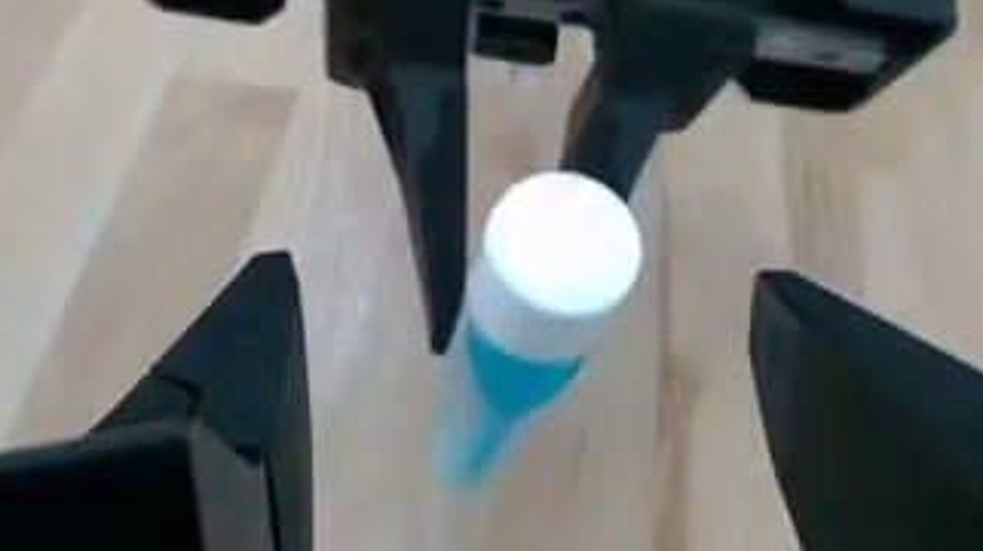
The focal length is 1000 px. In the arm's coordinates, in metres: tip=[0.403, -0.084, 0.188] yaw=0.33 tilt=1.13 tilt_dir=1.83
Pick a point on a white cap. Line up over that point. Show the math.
White cap: at (564, 246)
Where the gripper would land: below the picture
Offset right in the picture ≈ 0.002 m
Offset up in the picture ≈ 0.030 m
Picture right, in the arm's axes = (cos(yaw), sin(yaw)) = (cos(0.33), sin(0.33)) = (0.946, 0.324)
Picture up, in the arm's axes = (-sin(yaw), cos(yaw)) = (-0.324, 0.946)
Move = offset right × picture right + offset up × picture up = 0.002 × (0.946, 0.324) + 0.030 × (-0.324, 0.946) = (-0.008, 0.029) m
Target = tip + move = (0.403, -0.084) + (-0.008, 0.029) = (0.395, -0.055) m
Length of the move = √((-0.008)² + 0.029²) = 0.030 m
Lined up already (within 0.02 m)? 0.030 ≥ 0.02, so no
